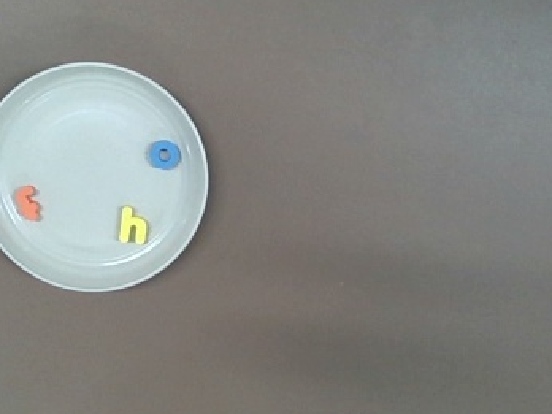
- the beige plate at pixel column 73, row 119 depth from viewpoint: 513 mm
- point column 115, row 267 distance from lens: 540 mm
- distance between the beige plate at pixel column 73, row 119 and point column 115, row 267: 136 mm
- point column 303, row 291 z-depth: 586 mm
- point column 387, row 302 camera distance: 602 mm
- point column 440, row 289 depth: 608 mm
